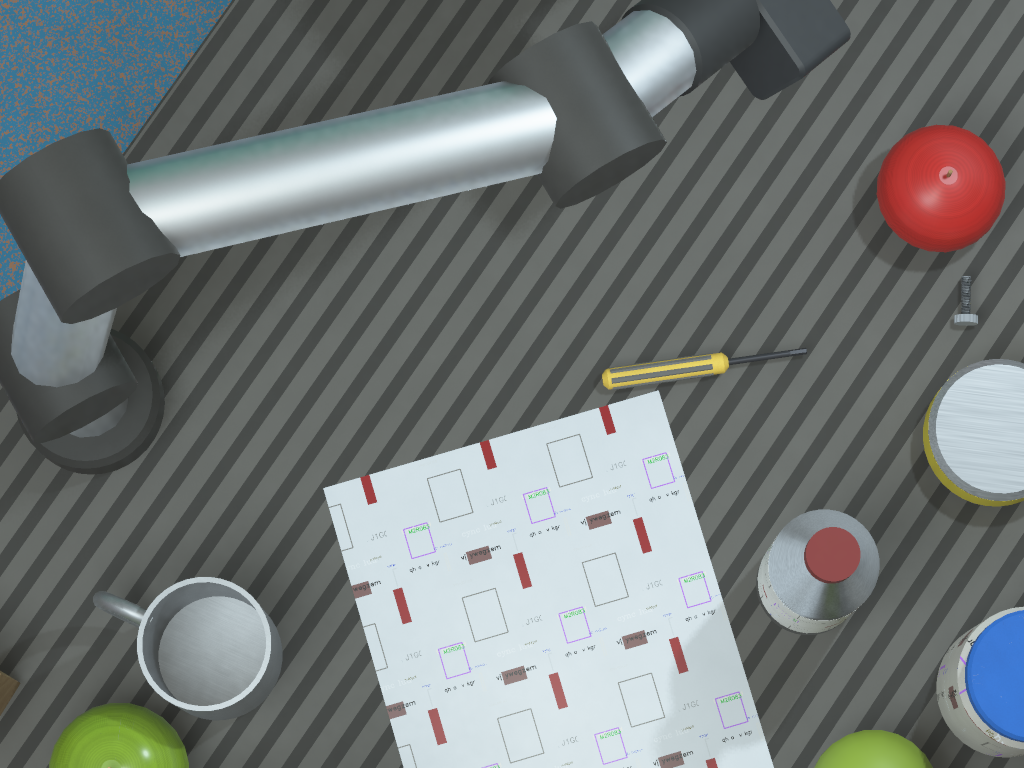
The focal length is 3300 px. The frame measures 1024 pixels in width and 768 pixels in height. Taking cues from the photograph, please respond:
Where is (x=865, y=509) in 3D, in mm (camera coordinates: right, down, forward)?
(212, 75, 1979)

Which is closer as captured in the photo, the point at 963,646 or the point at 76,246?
the point at 76,246

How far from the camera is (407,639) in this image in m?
1.97

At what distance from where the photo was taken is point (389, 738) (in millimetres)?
1958

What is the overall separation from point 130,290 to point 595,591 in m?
0.46

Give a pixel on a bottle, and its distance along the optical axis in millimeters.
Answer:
[817, 572], 1808 millimeters

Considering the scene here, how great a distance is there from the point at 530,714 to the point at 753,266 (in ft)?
0.99

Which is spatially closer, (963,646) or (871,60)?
(963,646)

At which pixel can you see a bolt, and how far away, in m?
(966,305), 1.989 m

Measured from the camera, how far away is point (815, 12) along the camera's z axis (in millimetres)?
1767

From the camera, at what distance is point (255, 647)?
77.27 inches

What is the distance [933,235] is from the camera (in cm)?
195.1

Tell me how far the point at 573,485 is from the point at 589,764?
16.7cm

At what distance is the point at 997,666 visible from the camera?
1842 millimetres

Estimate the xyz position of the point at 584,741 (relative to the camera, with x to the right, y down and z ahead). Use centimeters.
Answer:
(4.3, 21.2, 195.7)

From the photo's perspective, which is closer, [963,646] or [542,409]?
[963,646]

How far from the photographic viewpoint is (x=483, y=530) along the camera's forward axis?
1.98 metres

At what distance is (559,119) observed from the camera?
165.5 centimetres

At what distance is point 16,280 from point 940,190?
1077 millimetres
